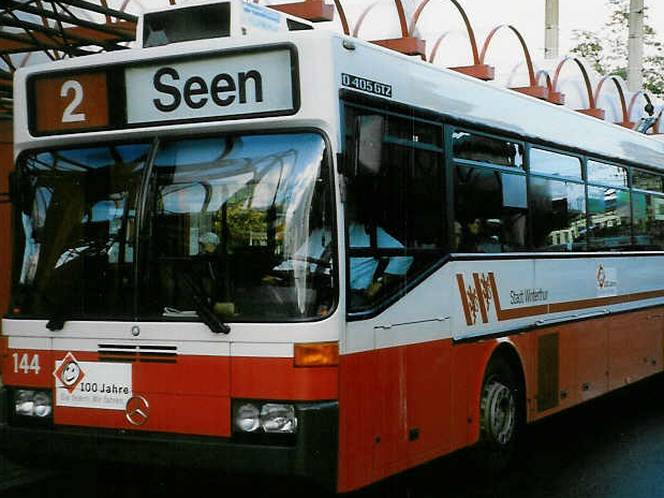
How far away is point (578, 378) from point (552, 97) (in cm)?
558

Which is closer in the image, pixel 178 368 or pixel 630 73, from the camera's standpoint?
pixel 178 368

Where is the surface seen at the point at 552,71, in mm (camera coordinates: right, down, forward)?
(3206, -2575, 15099)

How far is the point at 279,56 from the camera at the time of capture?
5.85 metres

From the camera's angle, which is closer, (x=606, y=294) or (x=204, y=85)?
(x=204, y=85)

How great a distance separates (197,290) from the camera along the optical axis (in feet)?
19.2

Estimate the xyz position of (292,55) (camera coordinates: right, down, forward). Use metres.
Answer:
(-0.22, -1.08, 5.81)

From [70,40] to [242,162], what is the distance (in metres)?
4.89

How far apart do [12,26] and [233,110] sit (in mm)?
4112

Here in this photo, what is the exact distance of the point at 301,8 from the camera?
942 centimetres

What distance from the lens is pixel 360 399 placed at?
5.92 metres

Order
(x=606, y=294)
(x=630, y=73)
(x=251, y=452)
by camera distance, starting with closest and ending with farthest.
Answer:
(x=251, y=452) → (x=606, y=294) → (x=630, y=73)

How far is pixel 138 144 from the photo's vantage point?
243 inches

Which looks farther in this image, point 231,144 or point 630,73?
point 630,73

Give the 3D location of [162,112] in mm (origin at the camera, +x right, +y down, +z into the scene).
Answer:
(-989, -798, 6119)

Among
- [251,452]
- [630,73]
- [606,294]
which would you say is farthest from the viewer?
[630,73]

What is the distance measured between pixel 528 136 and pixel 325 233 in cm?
332

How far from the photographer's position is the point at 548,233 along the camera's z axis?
873 centimetres

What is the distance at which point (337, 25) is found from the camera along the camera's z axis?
1084cm

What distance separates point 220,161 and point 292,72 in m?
0.64

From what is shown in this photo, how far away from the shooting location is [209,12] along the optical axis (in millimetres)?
6396

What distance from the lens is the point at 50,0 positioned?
27.6 feet

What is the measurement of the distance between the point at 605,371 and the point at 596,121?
96.2 inches
